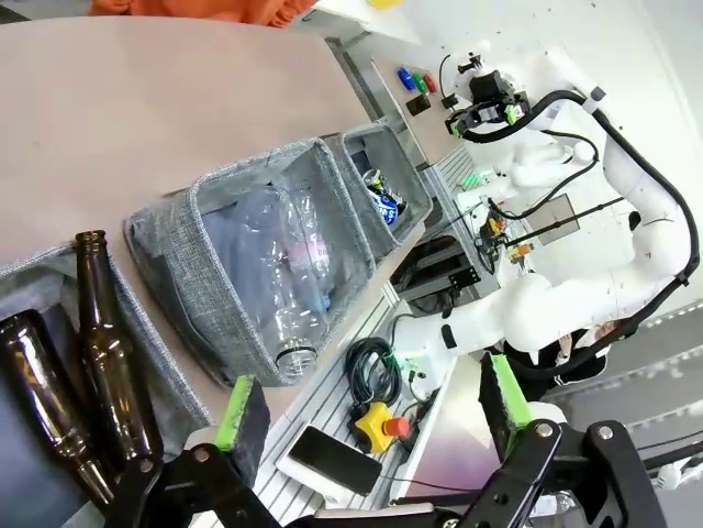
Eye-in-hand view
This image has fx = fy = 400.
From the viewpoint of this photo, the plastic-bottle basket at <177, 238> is 0.327 metres away.
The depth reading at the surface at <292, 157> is 0.496 metres.
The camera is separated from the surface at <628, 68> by 2.308 metres.
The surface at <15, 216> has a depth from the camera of 0.272 metres.
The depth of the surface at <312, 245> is 0.596 metres.
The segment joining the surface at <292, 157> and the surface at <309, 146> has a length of 0.033 metres.
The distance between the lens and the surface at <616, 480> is 0.068 metres.
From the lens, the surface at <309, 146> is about 0.513 metres away.
